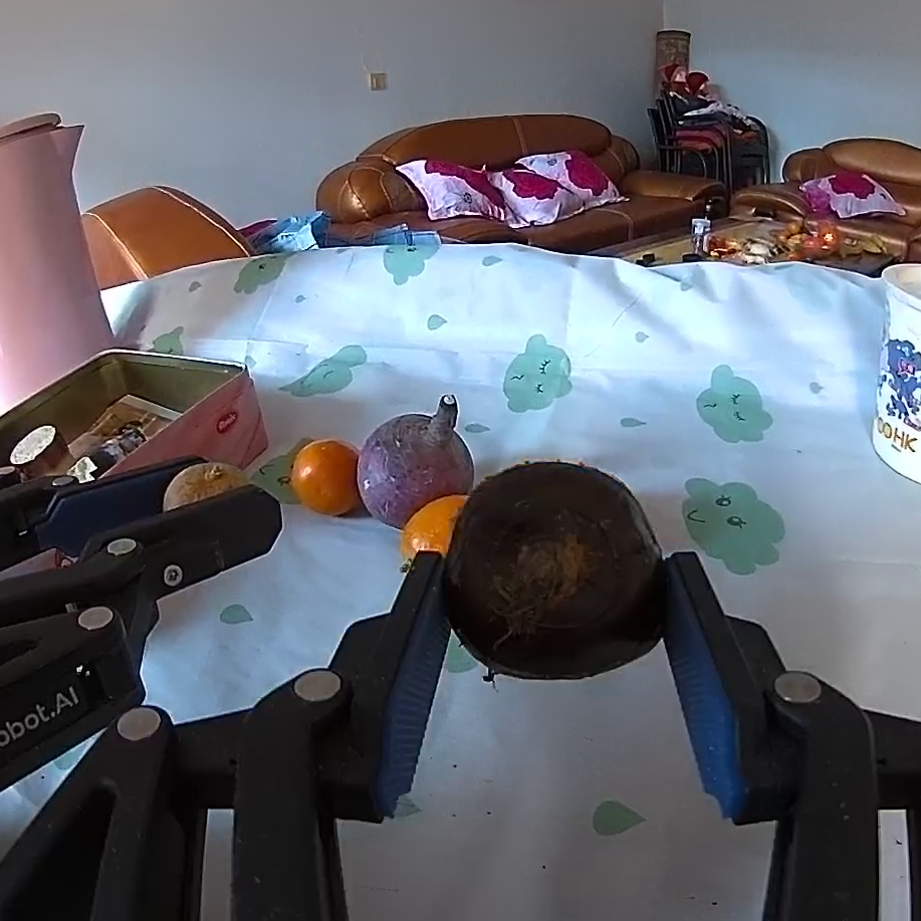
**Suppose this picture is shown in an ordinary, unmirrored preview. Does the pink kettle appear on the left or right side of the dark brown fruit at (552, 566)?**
left

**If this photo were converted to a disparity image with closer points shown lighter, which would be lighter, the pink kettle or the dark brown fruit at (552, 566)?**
the dark brown fruit

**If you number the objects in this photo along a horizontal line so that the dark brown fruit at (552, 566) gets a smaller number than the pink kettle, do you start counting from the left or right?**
right

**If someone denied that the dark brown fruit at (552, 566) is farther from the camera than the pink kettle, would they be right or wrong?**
right

